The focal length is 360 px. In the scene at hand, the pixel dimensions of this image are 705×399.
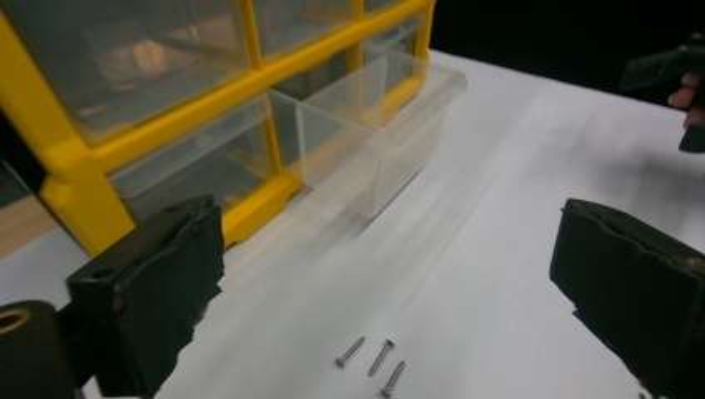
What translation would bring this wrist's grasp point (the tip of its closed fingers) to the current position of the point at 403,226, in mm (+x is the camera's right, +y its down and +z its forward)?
(33, 15, 192)

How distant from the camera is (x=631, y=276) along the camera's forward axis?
7.2 cm

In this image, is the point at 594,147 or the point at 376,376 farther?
the point at 594,147

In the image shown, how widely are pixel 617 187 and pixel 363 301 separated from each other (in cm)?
27.4

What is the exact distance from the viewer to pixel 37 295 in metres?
0.257

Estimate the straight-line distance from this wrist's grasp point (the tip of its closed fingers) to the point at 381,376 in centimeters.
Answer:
14.5

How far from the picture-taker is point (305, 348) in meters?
0.231

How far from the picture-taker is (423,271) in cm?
27.4

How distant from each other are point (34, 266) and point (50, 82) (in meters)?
0.189

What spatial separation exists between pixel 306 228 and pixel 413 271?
0.312 feet

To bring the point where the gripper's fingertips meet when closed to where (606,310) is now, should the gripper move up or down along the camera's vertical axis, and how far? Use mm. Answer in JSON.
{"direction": "down", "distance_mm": 17}

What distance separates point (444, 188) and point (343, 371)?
0.191 m

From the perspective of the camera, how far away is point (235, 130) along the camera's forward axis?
9.45 inches

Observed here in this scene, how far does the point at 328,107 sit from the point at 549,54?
480 millimetres

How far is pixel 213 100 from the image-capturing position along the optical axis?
0.224 m

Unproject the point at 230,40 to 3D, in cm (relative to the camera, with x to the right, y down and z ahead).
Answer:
(-7.6, -10.0, 22.5)

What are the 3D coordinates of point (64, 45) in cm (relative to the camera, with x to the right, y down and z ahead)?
(-12.8, -6.9, 15.9)

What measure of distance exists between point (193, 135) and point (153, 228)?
0.533ft

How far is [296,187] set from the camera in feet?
1.052

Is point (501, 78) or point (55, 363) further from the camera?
point (501, 78)

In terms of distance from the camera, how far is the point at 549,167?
1.196 ft

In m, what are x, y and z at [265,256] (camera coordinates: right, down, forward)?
(-0.069, 0.045, 0.284)

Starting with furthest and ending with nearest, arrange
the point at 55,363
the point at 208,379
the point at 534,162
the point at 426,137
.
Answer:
the point at 534,162
the point at 426,137
the point at 208,379
the point at 55,363

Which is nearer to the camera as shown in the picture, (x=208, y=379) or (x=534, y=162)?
(x=208, y=379)

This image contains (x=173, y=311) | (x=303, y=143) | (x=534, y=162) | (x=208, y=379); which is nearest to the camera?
(x=173, y=311)

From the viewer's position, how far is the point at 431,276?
0.271 metres

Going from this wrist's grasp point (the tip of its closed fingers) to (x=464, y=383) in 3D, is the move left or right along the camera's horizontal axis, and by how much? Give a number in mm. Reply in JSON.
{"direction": "right", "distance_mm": 58}
